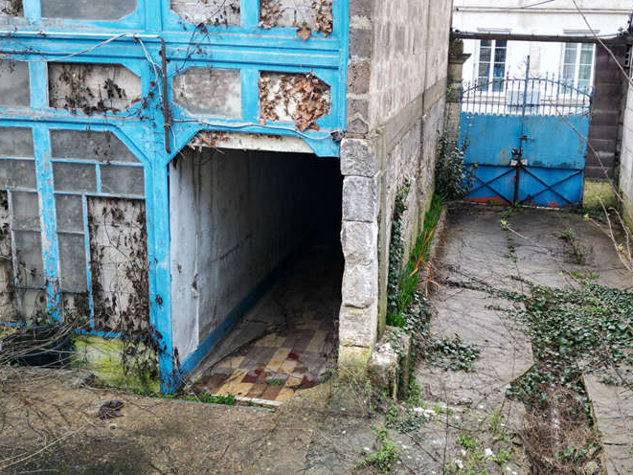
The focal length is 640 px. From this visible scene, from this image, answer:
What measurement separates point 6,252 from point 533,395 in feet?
18.1

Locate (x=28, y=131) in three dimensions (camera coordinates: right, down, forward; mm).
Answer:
(-2741, -1024, 6324)

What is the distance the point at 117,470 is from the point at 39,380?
166 cm

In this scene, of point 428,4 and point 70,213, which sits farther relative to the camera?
point 428,4

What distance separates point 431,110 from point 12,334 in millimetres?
7495

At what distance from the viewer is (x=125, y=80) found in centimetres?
598

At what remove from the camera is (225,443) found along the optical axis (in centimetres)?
523

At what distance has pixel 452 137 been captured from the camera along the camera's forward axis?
1355 centimetres

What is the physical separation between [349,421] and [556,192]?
955 cm

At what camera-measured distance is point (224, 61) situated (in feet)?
18.5

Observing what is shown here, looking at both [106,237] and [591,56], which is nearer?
[106,237]

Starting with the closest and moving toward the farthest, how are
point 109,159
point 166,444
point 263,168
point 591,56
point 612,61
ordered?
point 166,444 < point 109,159 < point 263,168 < point 612,61 < point 591,56

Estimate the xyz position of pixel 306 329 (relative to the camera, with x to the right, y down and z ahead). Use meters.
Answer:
(-0.11, 1.18, 8.37)

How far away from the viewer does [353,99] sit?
5353mm

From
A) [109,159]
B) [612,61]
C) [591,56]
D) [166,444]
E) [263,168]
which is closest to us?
[166,444]

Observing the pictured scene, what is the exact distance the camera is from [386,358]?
19.2 ft

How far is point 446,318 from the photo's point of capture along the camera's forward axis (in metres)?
8.01

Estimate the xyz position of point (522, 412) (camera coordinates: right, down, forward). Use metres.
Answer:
(1.96, 1.66, 6.04)

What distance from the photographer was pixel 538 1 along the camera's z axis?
21.3 meters

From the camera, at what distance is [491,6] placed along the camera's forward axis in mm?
21480

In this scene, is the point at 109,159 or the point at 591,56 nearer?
the point at 109,159

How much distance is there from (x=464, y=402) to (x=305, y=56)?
358 cm

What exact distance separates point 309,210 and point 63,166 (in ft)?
18.3
